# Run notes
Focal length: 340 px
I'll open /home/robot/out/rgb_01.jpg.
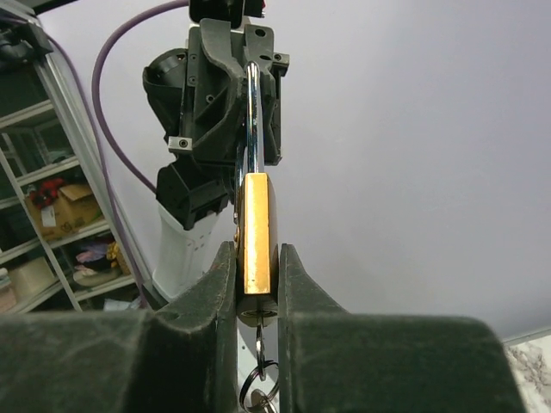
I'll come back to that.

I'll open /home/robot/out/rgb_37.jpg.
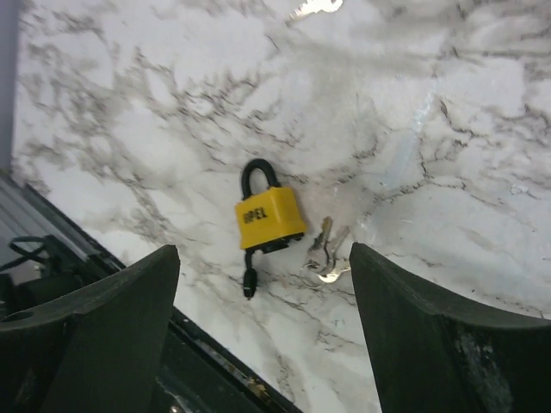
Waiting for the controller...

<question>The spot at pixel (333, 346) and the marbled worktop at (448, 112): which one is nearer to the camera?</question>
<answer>It's the marbled worktop at (448, 112).</answer>
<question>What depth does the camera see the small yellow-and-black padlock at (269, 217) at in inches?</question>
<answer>8.9 inches, roughly.</answer>
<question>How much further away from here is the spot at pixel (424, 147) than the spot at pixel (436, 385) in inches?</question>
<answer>Just about 5.0 inches.</answer>
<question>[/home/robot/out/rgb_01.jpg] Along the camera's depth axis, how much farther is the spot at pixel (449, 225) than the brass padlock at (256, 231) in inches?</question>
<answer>The spot at pixel (449, 225) is 23.0 inches farther back.</answer>
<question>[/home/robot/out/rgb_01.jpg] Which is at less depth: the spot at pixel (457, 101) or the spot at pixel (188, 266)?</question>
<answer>The closer one is the spot at pixel (188, 266).</answer>
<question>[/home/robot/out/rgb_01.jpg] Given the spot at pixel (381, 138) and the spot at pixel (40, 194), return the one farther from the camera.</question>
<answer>The spot at pixel (40, 194) lies farther out.</answer>
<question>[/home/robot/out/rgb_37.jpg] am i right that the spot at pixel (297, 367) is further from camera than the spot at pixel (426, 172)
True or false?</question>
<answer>True.</answer>
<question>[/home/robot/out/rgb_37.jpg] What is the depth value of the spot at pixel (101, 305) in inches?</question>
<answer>The camera is 3.3 inches from the spot at pixel (101, 305).</answer>
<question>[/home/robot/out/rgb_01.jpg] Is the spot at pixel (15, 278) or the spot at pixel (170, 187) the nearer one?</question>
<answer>The nearer one is the spot at pixel (170, 187).</answer>
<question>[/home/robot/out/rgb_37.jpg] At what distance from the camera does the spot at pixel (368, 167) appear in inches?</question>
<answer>Roughly 8.5 inches.</answer>
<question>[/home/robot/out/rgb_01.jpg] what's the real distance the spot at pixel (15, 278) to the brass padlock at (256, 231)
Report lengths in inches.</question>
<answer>That's roughly 99.8 inches.</answer>
